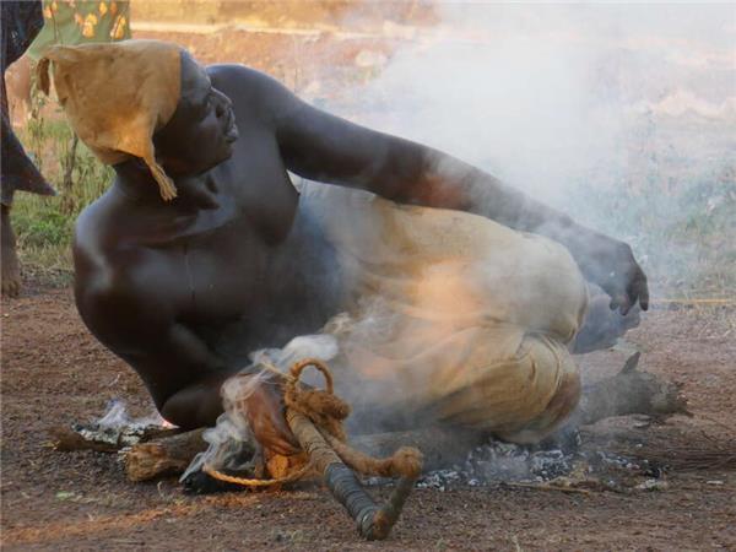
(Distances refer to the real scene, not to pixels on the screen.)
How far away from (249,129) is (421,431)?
0.81 meters

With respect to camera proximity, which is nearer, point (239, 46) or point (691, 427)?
point (691, 427)

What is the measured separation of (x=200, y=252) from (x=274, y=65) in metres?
17.0

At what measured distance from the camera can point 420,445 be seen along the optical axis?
5820 millimetres

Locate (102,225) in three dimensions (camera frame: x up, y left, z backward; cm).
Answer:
(11, 58, -561)

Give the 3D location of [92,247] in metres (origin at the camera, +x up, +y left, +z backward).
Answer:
(0.06, 0.60, -5.59)

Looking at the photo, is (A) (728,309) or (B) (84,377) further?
(A) (728,309)

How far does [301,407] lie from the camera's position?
5.21 m

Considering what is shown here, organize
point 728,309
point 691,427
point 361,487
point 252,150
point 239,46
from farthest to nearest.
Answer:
point 239,46, point 728,309, point 691,427, point 252,150, point 361,487

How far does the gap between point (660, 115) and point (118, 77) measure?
36.1 feet

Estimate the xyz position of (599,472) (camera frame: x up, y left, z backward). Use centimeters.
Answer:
(-47, -55, -611)

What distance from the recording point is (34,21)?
38.1 ft

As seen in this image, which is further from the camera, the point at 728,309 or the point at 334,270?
the point at 728,309

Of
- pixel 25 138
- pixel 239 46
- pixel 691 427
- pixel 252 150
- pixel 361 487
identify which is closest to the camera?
pixel 361 487

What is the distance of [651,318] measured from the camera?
10.3 m

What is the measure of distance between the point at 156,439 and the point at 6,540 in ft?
3.40

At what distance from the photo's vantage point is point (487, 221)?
6.27 meters

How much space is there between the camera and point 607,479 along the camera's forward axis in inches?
235

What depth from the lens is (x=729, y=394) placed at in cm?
802

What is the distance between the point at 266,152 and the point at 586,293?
896 millimetres

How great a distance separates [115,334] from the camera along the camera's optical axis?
18.6 ft

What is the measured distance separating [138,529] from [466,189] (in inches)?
65.8

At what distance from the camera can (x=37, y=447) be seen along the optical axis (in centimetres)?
657
